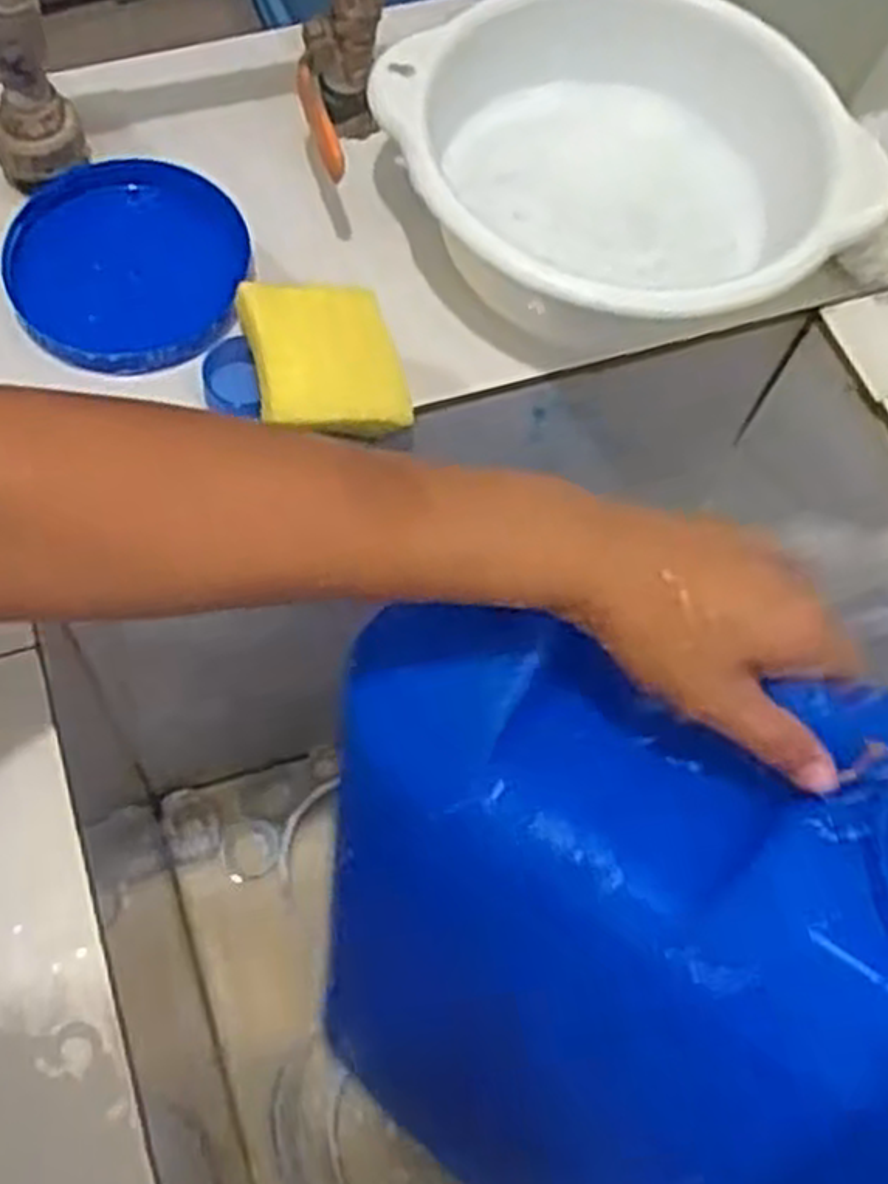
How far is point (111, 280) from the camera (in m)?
0.58
